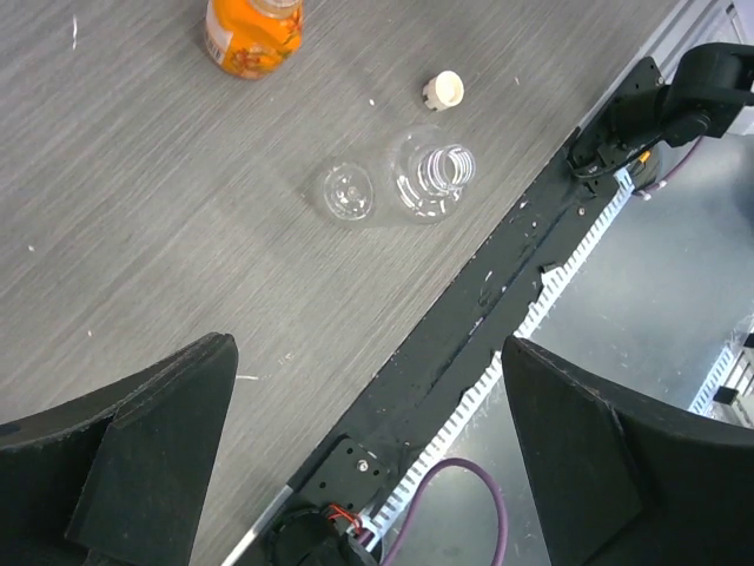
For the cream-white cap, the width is 4.0 cm.
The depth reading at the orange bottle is 32.2 cm.
